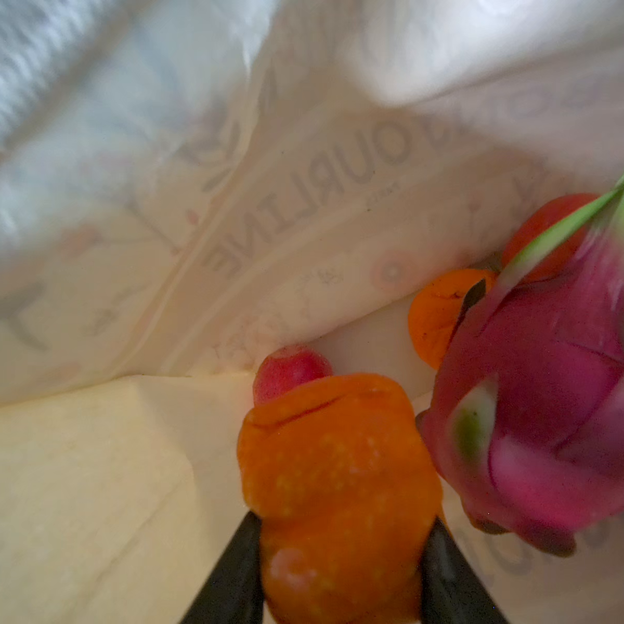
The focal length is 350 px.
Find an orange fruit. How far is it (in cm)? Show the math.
Pixel: (335, 459)
Endpoints: (262, 521), (439, 482)
Size in the image = sqrt((439 - 262)^2 + (521 - 482)^2) = 181 px
True size: about 4.3 cm
Distance = focal length * true size / size in the image = 350 * 4.3 / 181 = 8.3 cm
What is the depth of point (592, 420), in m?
0.102
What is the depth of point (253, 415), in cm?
9.0
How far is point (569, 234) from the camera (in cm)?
10.8
